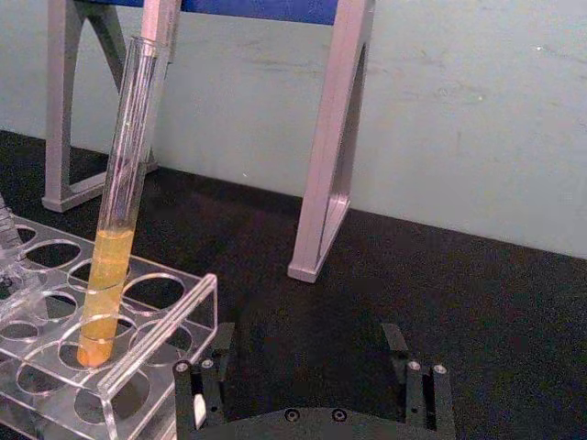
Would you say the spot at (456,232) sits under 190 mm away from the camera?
no
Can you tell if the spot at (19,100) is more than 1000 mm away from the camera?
no
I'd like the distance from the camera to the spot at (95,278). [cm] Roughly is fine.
Close to 18 cm.
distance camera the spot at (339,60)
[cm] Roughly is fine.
Around 27 cm.
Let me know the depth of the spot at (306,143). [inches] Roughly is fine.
Estimated at 18 in.
